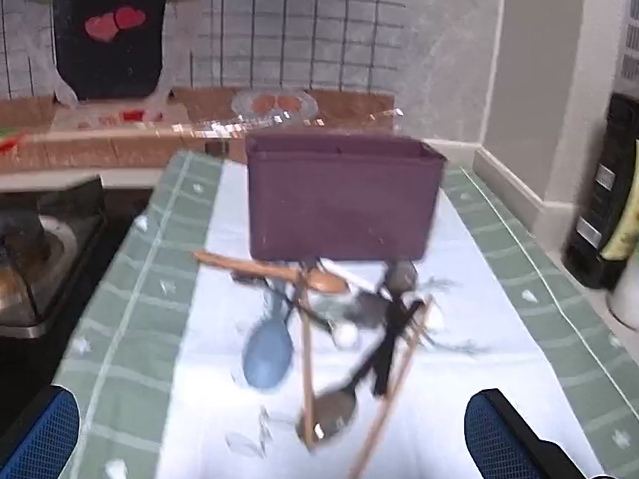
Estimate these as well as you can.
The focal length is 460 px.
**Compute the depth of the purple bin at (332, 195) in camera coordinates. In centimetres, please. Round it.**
About 41 centimetres.

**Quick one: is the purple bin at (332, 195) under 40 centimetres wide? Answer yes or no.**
yes

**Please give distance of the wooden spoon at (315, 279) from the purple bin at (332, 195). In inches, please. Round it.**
roughly 3 inches

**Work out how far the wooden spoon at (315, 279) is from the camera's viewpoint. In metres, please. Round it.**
Its depth is about 0.41 metres.

